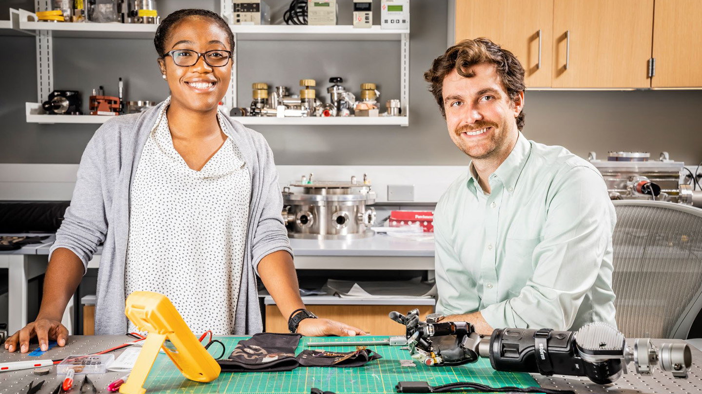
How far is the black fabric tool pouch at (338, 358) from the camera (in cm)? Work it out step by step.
Endpoints: (297, 360), (381, 356)
Actual size ≈ 16.0 cm
Size in the image = √((381 - 297)² + (360 - 356)²) = 84 px
Focal length ≈ 580 px
Depth = focal length · actual size / size in the image = 580 · 16.0 / 84 = 110.5 cm
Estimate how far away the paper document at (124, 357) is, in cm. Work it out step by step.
Endpoints: (116, 371), (140, 347)
Actual size ≈ 6.5 cm
Size in the image = √((140 - 116)² + (371 - 347)²) = 34 px
Depth = focal length · actual size / size in the image = 580 · 6.5 / 34 = 110.9 cm
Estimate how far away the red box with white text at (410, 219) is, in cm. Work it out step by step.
Endpoints: (388, 219), (432, 221)
Actual size ≈ 21.3 cm
Size in the image = √((432 - 388)² + (221 - 219)²) = 44 px
Depth = focal length · actual size / size in the image = 580 · 21.3 / 44 = 280.8 cm
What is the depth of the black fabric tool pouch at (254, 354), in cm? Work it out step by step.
Endpoints: (217, 361), (297, 360)
Actual size ≈ 15.5 cm
Size in the image = √((297 - 217)² + (361 - 360)²) = 80 px
Depth = focal length · actual size / size in the image = 580 · 15.5 / 80 = 112.4 cm
